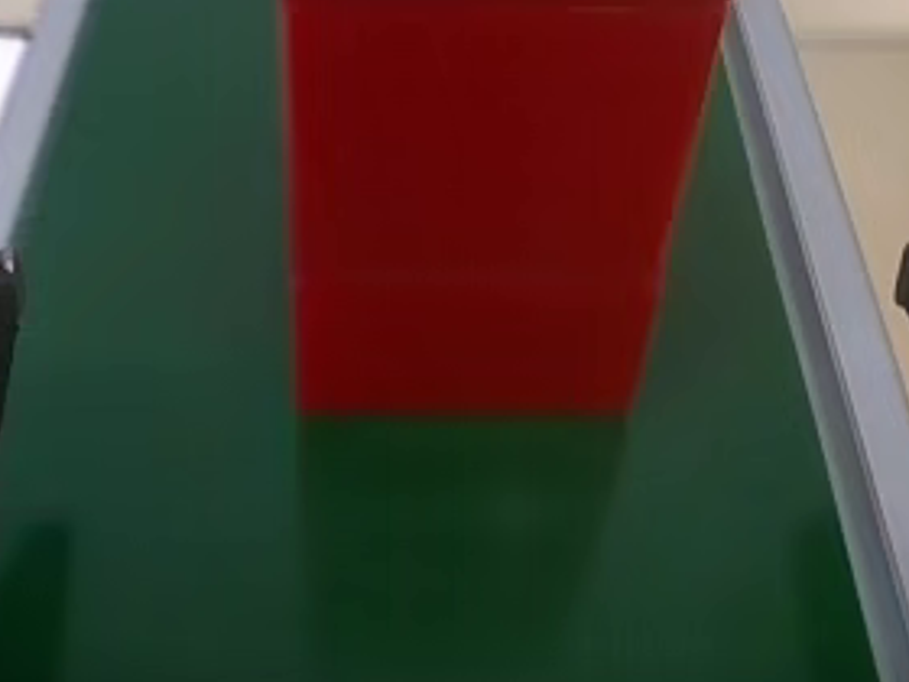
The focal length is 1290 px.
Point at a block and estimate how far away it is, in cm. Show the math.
Position in the image: (508, 73)
Endpoints: (287, 74), (709, 74)
Size in pixels = 709 - 287 = 422 px
Real size: about 3.1 cm
Distance = focal length * real size / size in pixels = 1290 * 3.1 / 422 = 9.5 cm
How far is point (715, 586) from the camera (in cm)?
11.0
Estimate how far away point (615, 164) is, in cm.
10.1
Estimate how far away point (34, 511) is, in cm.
11.4
